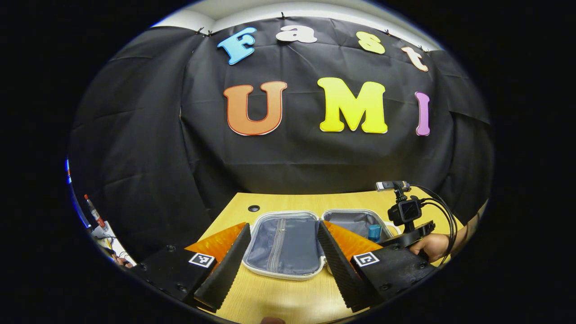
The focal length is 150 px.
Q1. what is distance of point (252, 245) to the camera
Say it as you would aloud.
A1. three hundred twenty-eight millimetres

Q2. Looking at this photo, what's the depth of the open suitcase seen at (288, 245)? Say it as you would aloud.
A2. three hundred thirty-nine millimetres

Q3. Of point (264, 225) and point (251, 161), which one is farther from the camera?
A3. point (251, 161)

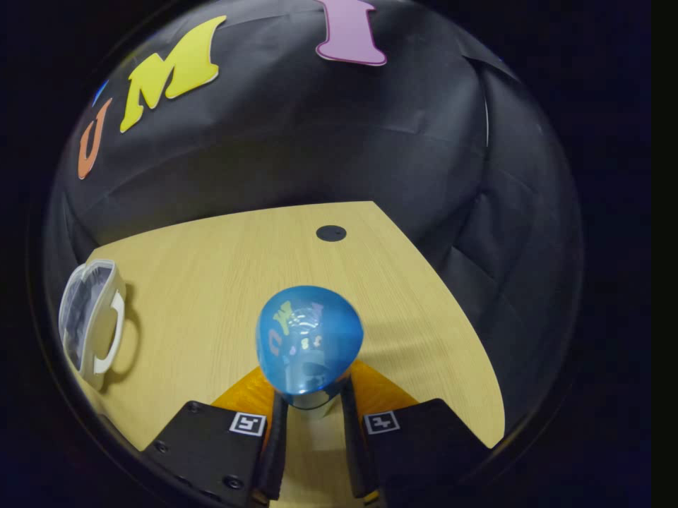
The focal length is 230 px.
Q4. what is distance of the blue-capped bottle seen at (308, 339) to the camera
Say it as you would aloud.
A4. seventy-two millimetres

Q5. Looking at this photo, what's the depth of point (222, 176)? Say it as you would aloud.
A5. four hundred twenty-two millimetres

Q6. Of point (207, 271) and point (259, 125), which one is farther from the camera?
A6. point (259, 125)

